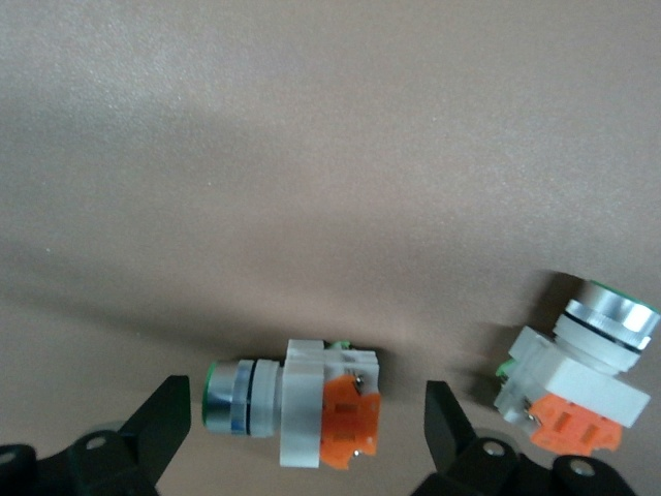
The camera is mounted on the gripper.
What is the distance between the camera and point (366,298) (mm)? 158
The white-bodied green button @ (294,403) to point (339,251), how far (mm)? 57
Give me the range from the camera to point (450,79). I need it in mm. 143
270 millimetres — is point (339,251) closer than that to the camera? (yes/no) Yes
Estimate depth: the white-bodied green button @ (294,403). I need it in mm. 133
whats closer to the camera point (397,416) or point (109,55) point (109,55)
